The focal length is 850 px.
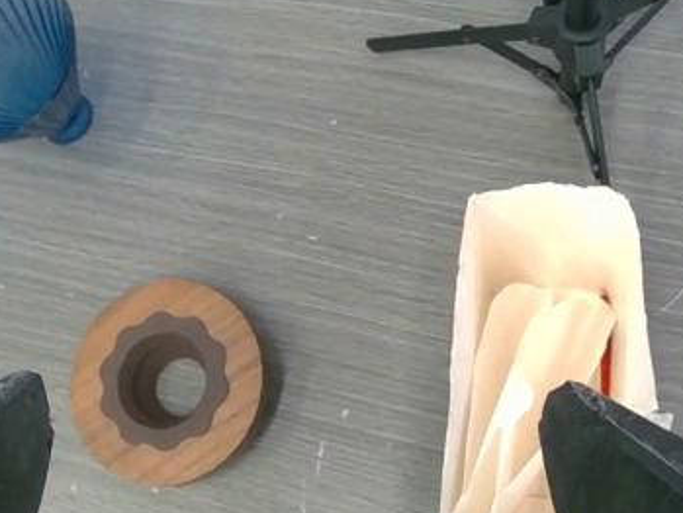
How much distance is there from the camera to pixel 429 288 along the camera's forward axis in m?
0.417

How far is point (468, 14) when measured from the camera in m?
0.455

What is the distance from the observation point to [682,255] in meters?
0.397

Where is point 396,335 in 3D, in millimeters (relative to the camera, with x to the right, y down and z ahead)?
(26, 39, 414)

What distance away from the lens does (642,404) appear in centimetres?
26.1

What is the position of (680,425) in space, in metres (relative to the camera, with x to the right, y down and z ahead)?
(0.150, 0.075, 0.377)

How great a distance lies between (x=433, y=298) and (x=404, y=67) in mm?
127

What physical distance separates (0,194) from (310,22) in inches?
7.96

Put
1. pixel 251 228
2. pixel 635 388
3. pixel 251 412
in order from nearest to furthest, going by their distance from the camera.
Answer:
pixel 635 388, pixel 251 412, pixel 251 228

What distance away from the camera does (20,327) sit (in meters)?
0.456

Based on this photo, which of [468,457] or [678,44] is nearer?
[468,457]

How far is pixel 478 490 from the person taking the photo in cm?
26.8

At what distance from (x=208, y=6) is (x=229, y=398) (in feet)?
0.760

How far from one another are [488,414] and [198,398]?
192 millimetres

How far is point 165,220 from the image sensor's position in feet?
1.498

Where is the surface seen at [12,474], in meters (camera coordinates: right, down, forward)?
(-0.051, 0.034, 0.128)

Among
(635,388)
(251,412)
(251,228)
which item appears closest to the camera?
(635,388)

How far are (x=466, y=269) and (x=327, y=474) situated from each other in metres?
0.163

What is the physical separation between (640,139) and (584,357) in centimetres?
18.1

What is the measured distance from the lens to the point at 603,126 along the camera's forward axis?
0.423 meters

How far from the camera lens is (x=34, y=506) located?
0.139 metres

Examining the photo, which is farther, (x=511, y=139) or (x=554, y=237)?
(x=511, y=139)

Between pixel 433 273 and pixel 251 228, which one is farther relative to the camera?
pixel 251 228
